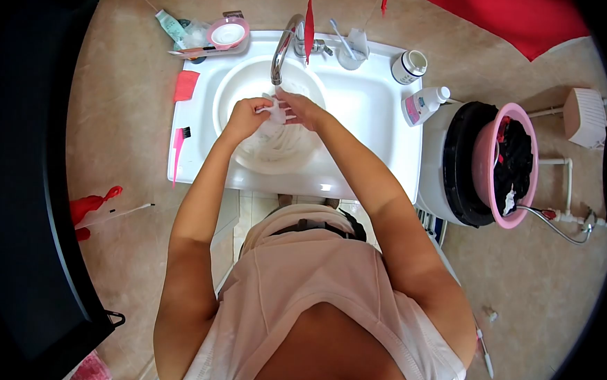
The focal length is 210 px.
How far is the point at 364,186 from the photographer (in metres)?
0.37

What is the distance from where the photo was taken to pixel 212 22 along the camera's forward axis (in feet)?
1.39

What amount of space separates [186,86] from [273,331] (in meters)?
0.69

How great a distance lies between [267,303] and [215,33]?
618 millimetres

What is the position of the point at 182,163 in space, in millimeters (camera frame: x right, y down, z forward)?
(-384, -79, 597)

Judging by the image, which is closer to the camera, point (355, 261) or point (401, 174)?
point (355, 261)

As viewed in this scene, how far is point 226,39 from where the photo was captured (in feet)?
1.43

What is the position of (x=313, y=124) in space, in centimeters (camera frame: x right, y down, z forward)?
(2.2, -13.6, 43.3)

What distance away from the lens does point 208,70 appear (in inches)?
22.13

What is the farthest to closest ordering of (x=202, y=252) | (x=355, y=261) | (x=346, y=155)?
(x=346, y=155) → (x=202, y=252) → (x=355, y=261)

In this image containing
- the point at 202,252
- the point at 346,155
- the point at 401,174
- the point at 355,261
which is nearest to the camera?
the point at 355,261

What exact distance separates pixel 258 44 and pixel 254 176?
426 millimetres

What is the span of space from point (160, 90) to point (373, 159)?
610 millimetres

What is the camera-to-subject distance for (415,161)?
60.4 centimetres

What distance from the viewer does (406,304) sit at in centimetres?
20.1

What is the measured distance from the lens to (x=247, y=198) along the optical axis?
1.43 m

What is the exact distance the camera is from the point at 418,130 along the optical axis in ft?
1.92

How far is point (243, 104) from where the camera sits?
395mm

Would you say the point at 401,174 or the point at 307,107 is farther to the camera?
the point at 401,174

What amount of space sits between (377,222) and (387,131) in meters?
0.39

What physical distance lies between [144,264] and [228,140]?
0.47 m

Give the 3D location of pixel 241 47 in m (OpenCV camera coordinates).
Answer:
(-0.168, -0.389, 0.476)

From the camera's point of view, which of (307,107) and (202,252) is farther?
(307,107)
